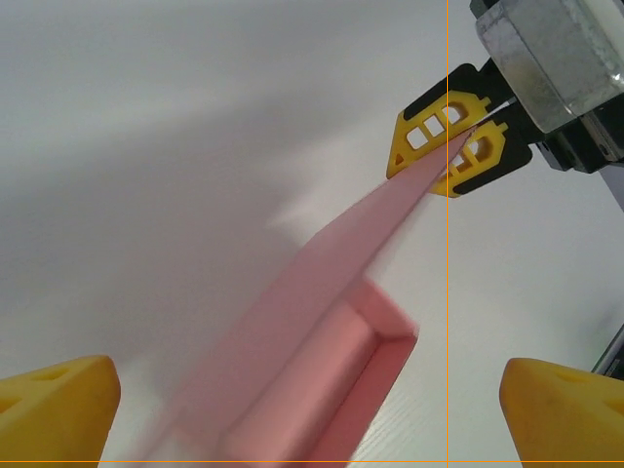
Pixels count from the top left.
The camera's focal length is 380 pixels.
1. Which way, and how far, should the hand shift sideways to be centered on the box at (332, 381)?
Right by 1.4cm
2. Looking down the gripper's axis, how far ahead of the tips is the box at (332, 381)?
About 14.8cm
